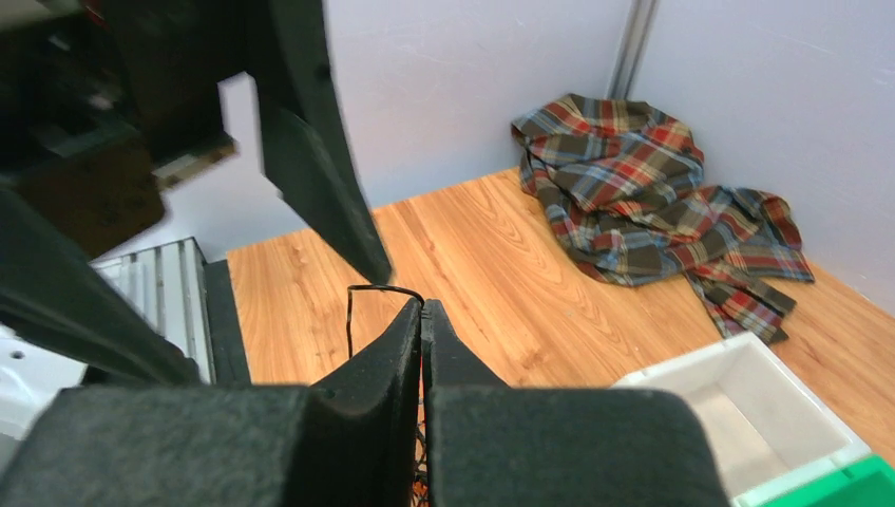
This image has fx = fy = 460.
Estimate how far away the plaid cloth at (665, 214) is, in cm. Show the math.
True size: about 42.7 cm
Edges: (513, 133), (782, 277)
Size in pixels = sqrt((782 - 513)^2 + (277 - 133)^2) = 305 px
Distance = focal length * true size / size in pixels = 460 * 42.7 / 305 = 64.4 cm
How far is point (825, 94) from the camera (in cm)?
52.9
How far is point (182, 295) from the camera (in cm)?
56.0
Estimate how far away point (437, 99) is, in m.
0.661
